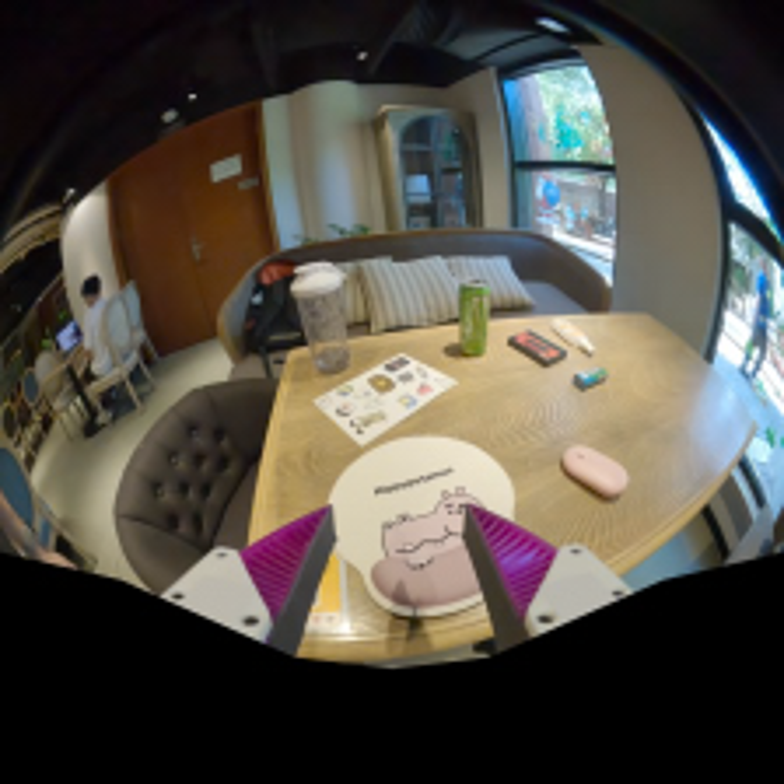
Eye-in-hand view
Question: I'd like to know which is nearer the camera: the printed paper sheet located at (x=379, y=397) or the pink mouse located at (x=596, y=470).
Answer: I'd say the pink mouse.

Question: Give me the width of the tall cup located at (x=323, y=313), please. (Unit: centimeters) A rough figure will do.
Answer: Around 8 cm across.

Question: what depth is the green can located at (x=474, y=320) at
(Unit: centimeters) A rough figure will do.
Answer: It's 56 cm away.

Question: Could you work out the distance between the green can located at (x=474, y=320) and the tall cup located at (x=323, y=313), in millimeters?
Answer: roughly 281 mm

